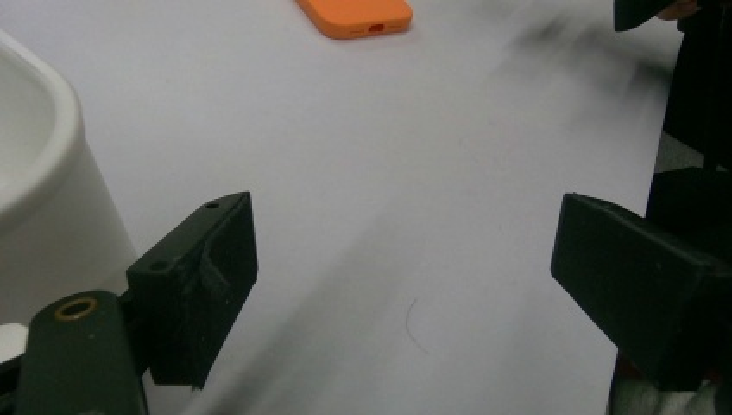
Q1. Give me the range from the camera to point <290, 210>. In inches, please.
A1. 6.8 inches

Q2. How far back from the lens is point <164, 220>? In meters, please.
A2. 0.156 meters

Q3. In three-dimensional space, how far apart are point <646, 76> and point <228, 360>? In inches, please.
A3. 14.9 inches

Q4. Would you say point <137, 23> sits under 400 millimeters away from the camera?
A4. yes

